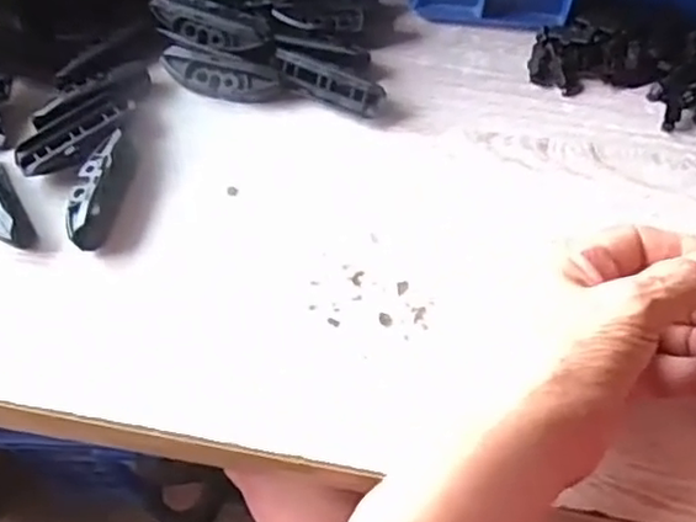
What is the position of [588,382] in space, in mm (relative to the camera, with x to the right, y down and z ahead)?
(88, 44, 287)

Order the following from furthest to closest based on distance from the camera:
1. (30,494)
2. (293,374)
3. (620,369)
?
1. (30,494)
2. (293,374)
3. (620,369)

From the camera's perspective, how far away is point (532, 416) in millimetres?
287

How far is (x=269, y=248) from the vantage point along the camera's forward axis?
408 mm

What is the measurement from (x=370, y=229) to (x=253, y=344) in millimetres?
88

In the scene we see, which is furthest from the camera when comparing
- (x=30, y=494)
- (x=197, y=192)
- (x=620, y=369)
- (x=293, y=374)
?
(x=30, y=494)

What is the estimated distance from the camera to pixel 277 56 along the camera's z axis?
446mm

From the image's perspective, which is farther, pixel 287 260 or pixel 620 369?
pixel 287 260

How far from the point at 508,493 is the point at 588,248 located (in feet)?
0.364

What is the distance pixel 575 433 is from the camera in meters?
0.293

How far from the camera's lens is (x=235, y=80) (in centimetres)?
44.2

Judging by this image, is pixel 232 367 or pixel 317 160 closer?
pixel 232 367

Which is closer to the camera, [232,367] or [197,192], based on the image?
[232,367]

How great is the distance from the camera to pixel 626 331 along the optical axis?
0.290 m

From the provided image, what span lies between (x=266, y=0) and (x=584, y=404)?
0.307 m

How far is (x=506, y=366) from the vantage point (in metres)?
0.371

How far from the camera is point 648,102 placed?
45.1cm

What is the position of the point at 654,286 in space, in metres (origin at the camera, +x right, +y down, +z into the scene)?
(0.117, 0.010, 0.301)

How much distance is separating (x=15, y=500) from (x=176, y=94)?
0.822 meters

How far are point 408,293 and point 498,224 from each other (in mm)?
64

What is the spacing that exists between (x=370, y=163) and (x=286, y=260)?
0.247 ft

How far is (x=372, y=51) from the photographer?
0.464 m

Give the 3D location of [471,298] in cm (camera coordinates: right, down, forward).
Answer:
(6.2, 1.9, 39.2)
